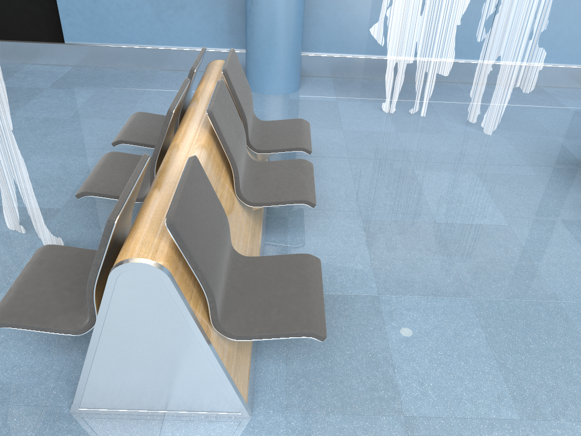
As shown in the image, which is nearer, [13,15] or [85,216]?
[85,216]

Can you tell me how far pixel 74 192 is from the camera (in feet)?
11.3

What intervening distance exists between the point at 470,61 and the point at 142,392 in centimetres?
521

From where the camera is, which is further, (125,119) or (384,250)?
(125,119)

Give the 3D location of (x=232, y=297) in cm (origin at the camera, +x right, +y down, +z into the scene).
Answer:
(-24, 32, 206)

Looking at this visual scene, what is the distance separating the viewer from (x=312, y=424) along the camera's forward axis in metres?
2.04

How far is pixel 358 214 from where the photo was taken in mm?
3379

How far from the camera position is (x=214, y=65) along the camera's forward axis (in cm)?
340

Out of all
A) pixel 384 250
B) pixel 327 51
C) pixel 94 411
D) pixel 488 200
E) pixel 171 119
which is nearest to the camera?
pixel 94 411

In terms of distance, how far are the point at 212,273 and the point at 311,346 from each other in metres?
0.79

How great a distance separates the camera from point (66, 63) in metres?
5.73

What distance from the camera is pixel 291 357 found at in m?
2.32

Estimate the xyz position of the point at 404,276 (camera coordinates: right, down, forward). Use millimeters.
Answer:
(645, 330, 2854)

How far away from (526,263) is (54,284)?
256 cm

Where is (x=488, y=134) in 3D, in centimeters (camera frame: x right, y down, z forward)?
(182, -77, 461)

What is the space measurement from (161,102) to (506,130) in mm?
3304

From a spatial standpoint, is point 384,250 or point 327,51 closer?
point 384,250

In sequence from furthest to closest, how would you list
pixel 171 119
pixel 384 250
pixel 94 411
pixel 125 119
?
1. pixel 125 119
2. pixel 384 250
3. pixel 171 119
4. pixel 94 411

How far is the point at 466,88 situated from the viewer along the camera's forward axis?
224 inches

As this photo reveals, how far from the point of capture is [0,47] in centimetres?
564

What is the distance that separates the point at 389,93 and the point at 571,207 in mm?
1994

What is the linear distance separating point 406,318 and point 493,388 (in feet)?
1.70

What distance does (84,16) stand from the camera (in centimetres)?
548
